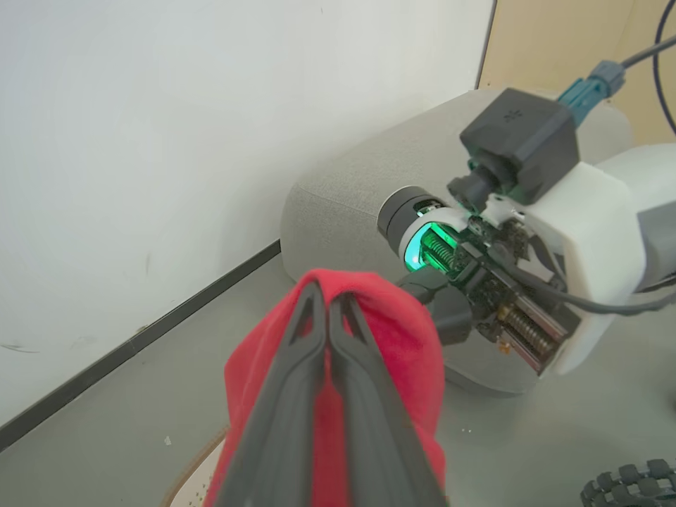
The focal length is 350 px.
Where in the image can you see the seat?
Answer:
(361, 184)
